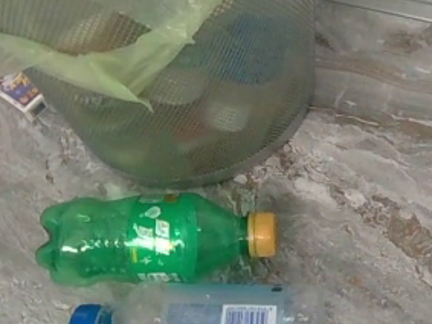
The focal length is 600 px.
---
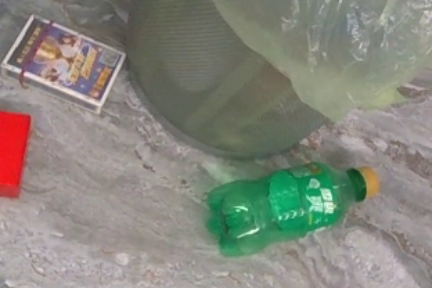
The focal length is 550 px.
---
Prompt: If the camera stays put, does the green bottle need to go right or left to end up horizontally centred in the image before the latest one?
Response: Right

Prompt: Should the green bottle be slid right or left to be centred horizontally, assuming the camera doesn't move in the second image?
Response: Left

